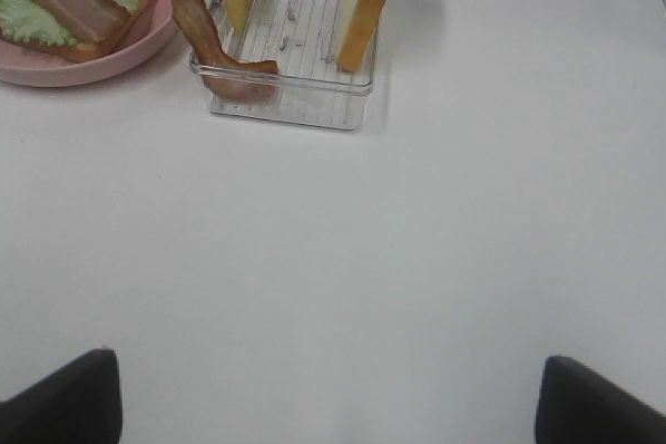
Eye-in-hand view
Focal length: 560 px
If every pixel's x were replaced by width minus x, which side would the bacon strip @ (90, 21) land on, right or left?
right

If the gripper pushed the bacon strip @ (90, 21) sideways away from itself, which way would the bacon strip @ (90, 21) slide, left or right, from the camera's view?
left

